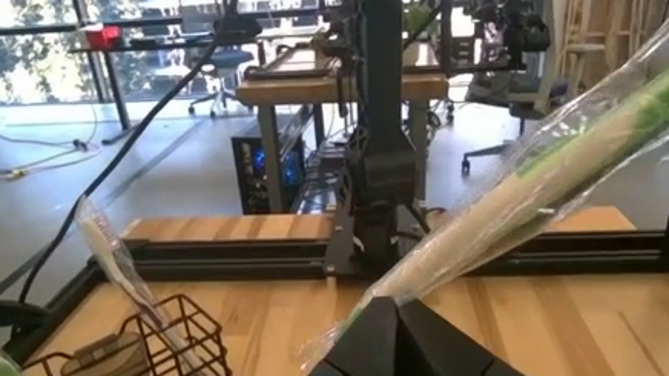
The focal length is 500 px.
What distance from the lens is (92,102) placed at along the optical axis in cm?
454.2

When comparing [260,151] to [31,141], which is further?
[31,141]

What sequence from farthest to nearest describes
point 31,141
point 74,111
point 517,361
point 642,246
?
point 74,111
point 31,141
point 642,246
point 517,361

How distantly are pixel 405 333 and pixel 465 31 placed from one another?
85.45 inches

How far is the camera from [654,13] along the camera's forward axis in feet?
12.912

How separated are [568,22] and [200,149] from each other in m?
3.120

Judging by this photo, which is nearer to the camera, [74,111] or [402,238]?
[402,238]

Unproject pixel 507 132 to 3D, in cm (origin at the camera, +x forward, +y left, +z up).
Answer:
(367.0, -128.1, 40.6)

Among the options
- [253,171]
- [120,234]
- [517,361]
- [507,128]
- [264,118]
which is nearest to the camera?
[517,361]

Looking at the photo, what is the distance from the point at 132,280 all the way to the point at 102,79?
4599 mm

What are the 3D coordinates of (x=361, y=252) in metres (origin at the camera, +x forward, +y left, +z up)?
(0.602, -0.033, -0.079)

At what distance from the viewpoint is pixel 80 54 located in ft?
14.431

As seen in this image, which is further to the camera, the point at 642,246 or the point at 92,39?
the point at 92,39

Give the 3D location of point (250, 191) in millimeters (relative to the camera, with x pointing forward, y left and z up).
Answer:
(2446, 406, -18)

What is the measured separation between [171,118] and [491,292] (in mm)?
4565

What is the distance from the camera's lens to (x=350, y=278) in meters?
0.594

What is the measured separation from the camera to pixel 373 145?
0.533 metres

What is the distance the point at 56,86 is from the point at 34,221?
2185 millimetres

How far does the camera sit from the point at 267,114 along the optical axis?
1888mm

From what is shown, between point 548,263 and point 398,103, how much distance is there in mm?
264

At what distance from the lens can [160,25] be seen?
411.7cm

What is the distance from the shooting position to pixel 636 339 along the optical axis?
18.38 inches

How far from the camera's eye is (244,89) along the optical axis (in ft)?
6.076
